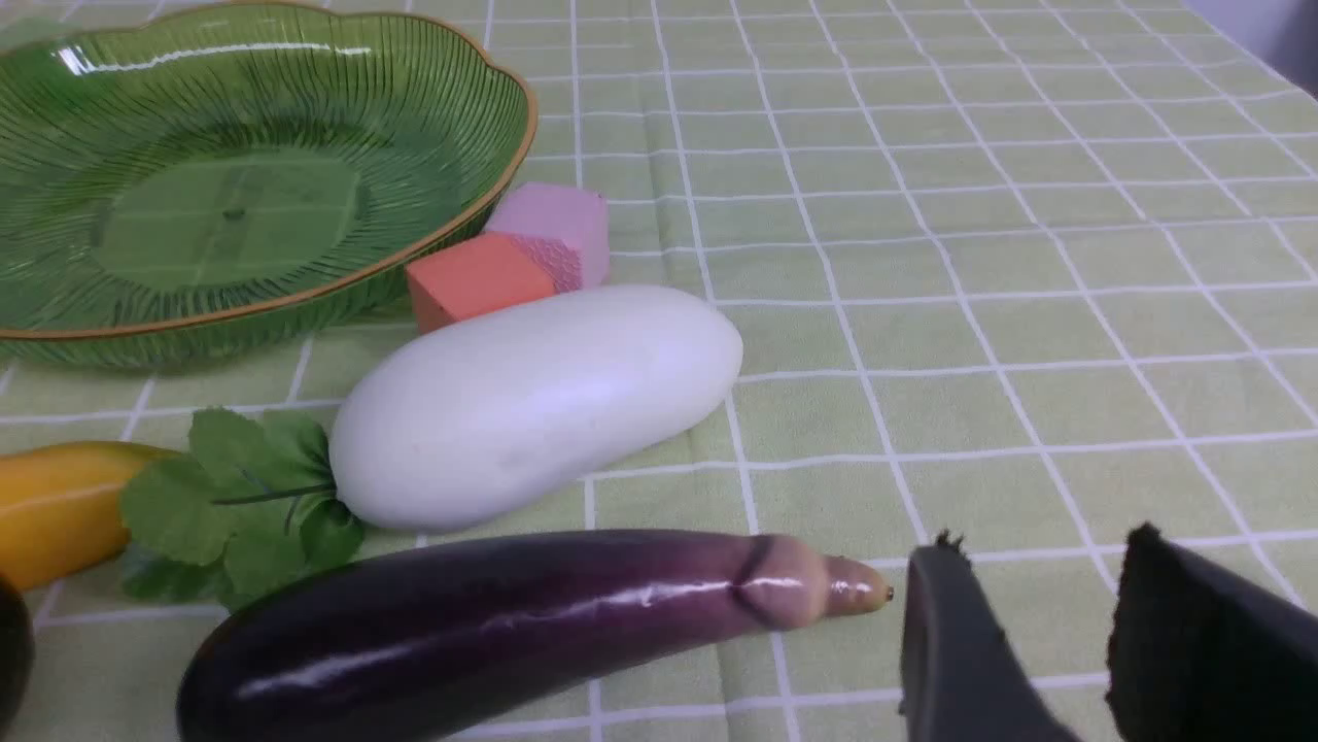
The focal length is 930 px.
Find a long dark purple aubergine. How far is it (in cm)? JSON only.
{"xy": [400, 647], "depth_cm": 20.4}
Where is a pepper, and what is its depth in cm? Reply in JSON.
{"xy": [66, 477], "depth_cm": 24.9}
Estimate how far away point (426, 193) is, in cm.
39.6
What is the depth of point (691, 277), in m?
0.36
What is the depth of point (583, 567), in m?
0.22
